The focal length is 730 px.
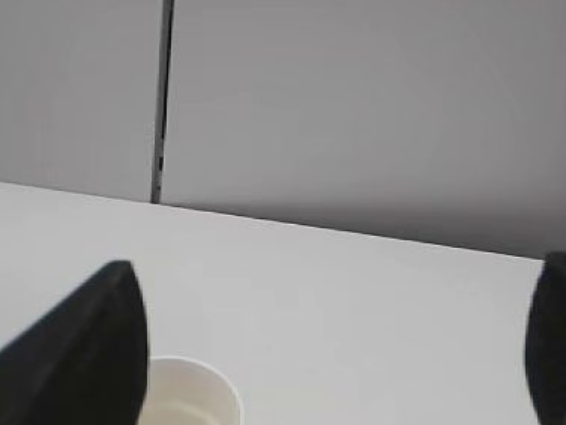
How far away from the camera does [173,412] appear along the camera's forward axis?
0.37 metres

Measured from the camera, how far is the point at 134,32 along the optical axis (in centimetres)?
53.8

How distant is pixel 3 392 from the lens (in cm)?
8.6

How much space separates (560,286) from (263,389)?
1.210 ft

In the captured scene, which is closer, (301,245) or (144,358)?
(144,358)

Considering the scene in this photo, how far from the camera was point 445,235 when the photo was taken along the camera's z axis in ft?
2.10

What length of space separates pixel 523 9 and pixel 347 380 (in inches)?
11.40

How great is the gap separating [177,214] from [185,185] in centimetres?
3.4

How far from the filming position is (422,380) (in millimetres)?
476

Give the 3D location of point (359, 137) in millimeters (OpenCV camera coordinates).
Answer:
(61, -60, 586)

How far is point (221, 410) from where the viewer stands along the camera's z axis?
0.36 meters

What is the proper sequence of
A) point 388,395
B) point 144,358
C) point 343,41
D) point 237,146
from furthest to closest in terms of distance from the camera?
point 237,146
point 343,41
point 388,395
point 144,358

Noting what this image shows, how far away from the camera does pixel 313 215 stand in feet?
2.08

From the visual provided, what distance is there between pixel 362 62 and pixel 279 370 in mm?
233

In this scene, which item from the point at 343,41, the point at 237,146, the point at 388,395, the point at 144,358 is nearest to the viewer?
the point at 144,358

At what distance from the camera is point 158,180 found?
2.022ft

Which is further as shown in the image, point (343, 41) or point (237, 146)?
point (237, 146)

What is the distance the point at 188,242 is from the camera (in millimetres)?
566

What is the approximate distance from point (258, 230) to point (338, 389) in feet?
0.55

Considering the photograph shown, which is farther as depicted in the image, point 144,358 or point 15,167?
point 15,167

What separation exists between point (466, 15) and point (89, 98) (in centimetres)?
29.0

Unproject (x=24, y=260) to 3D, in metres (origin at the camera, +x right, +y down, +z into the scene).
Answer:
(-0.176, 0.032, 0.530)

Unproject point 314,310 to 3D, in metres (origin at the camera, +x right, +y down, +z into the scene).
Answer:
(0.022, 0.068, 0.519)
